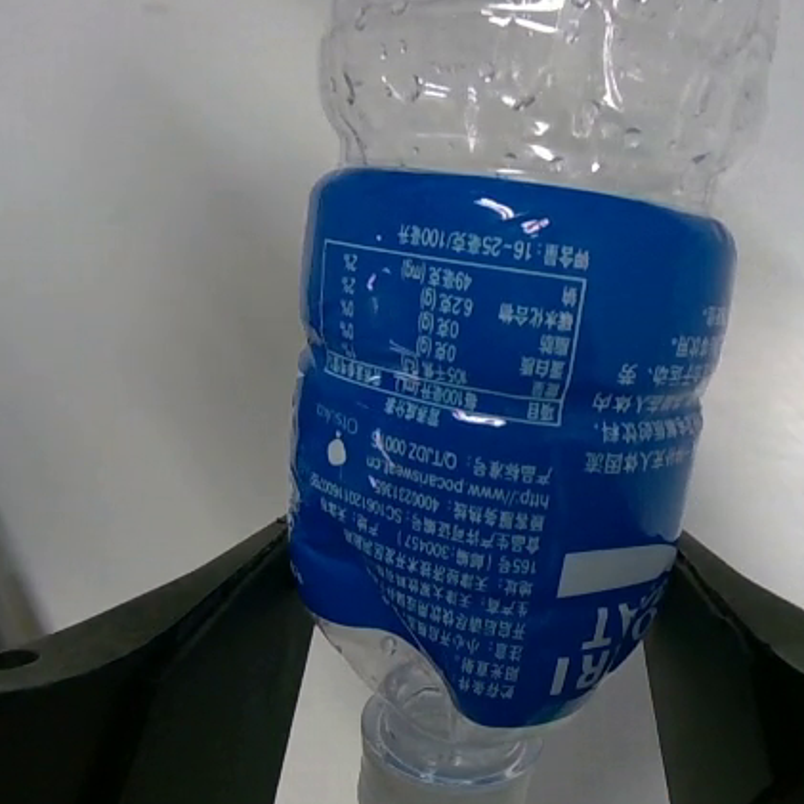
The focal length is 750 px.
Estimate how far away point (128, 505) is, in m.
0.33
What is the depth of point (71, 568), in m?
0.34
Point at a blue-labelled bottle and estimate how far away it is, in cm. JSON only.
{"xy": [518, 258], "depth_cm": 8.4}
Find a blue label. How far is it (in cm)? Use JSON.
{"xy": [514, 350], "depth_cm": 8.6}
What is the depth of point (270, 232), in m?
0.33
